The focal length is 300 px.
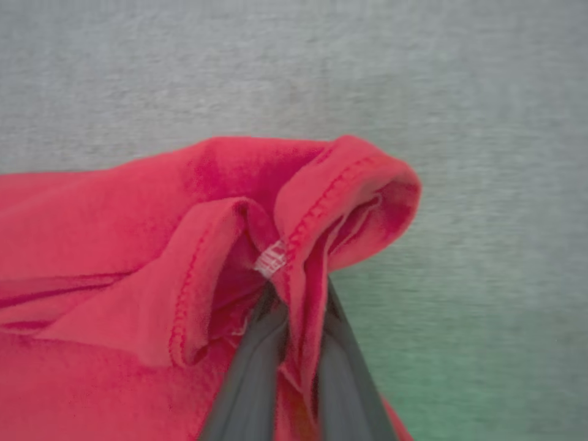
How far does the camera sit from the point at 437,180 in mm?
129

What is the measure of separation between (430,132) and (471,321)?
0.263 ft

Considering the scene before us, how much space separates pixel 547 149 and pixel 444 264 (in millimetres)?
70

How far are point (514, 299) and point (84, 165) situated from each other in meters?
0.20

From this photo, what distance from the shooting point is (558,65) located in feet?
0.45

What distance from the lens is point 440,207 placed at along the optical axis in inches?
5.00

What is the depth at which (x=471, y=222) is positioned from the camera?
0.410 ft

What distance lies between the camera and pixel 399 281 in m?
0.12

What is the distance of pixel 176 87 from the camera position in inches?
5.72

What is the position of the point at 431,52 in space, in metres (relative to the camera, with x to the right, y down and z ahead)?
(0.065, -0.080, 0.143)

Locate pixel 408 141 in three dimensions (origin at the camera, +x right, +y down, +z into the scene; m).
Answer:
(0.050, -0.035, 0.134)

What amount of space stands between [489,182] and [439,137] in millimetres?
28

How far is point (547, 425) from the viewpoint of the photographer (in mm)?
111

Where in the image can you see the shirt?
[81,245]

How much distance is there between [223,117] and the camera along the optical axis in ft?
0.46
